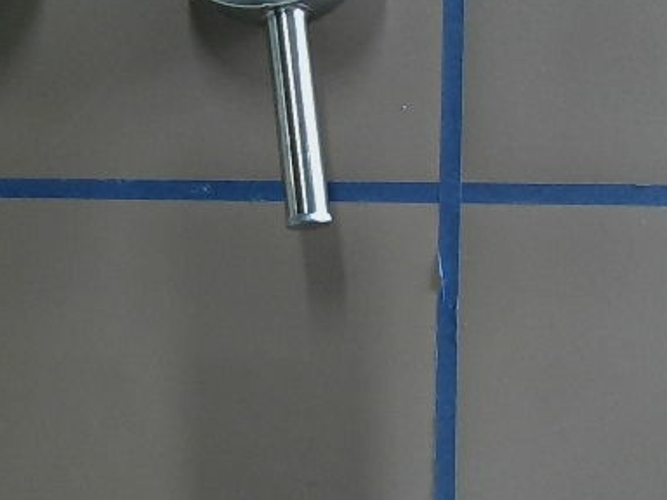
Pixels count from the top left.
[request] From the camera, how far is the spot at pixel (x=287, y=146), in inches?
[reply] 13.3 inches
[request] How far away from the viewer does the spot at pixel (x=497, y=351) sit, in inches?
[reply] 14.8 inches
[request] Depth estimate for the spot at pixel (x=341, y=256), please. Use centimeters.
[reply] 38.7 centimeters
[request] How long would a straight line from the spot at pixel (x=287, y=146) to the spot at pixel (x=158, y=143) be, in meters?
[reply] 0.092 meters
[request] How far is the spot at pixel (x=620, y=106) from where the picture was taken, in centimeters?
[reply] 36.6 centimeters
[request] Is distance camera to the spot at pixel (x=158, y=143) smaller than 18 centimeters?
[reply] No
